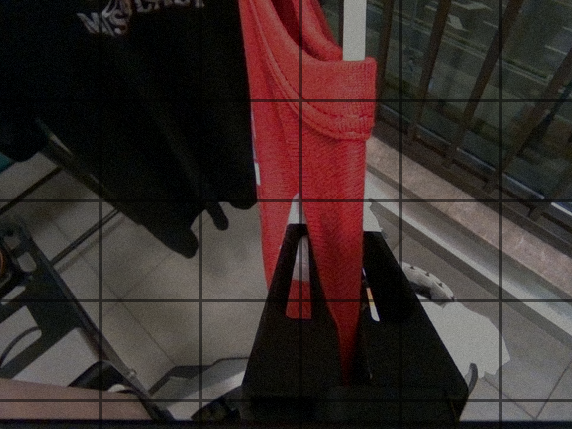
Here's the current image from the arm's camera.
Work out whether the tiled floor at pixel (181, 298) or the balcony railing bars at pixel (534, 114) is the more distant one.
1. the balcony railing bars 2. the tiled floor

2

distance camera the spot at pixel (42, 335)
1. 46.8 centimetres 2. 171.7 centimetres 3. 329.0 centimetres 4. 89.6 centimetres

1

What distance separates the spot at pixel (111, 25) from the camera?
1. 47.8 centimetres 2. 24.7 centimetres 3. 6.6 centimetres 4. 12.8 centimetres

1

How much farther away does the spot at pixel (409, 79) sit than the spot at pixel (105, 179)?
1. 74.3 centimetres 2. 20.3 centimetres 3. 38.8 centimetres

3

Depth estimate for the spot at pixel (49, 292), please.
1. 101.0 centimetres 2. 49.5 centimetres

2

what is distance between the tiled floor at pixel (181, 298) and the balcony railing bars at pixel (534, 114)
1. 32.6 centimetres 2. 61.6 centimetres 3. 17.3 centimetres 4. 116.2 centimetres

4

